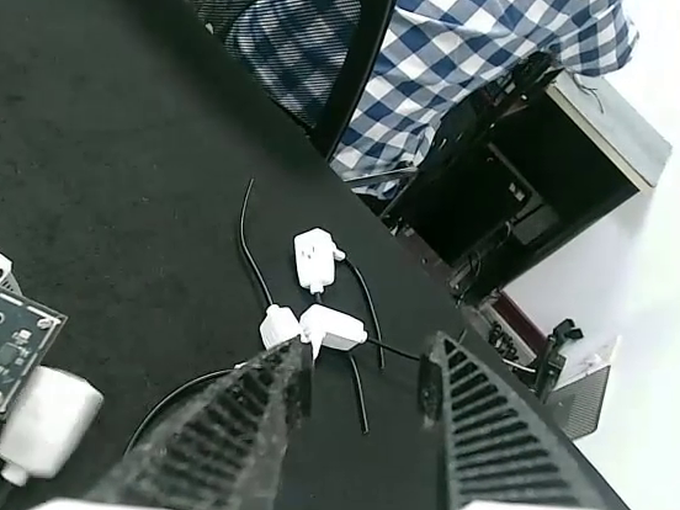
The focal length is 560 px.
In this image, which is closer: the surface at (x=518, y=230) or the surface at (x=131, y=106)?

surface at (x=131, y=106)

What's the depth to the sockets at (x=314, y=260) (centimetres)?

48.5

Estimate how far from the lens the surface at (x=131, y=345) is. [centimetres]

37.5

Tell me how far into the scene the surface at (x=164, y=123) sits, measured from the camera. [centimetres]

51.5

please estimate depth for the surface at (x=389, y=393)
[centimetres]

46.6

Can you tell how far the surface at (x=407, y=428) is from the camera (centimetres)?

45.4

